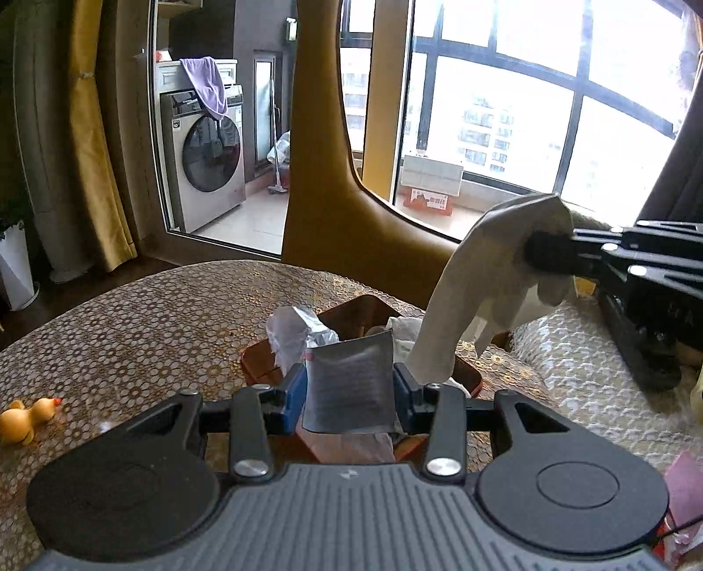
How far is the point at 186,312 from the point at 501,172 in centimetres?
234.6

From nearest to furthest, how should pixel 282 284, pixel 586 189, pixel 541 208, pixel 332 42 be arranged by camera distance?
pixel 541 208 < pixel 282 284 < pixel 332 42 < pixel 586 189

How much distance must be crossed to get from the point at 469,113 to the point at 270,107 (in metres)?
1.451

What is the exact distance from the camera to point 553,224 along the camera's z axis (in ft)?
0.386

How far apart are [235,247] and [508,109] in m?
1.994

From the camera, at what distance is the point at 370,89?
781 mm

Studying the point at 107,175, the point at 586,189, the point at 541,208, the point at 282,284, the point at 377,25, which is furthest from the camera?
the point at 586,189

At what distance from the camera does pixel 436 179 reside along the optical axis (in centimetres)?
202.6

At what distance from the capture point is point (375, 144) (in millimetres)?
869

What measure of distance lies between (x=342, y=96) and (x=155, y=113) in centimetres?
101.5

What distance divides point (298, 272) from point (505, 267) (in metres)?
0.424

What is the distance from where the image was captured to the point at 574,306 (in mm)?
579

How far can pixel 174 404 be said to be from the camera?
0.268 feet

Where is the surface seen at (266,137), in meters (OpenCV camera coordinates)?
(-0.620, -1.159, 2.222)

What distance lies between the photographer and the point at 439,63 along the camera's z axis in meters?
1.811

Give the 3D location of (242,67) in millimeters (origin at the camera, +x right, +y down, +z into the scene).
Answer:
(-677, -1435, 1663)

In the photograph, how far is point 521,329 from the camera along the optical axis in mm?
610

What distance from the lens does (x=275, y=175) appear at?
2.351 meters

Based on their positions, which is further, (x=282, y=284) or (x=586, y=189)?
(x=586, y=189)

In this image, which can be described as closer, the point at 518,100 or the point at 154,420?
the point at 154,420

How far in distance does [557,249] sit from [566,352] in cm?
47.8

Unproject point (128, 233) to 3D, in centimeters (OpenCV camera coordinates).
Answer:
(-106.5, -28.2, 130.9)

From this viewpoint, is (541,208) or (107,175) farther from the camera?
(107,175)
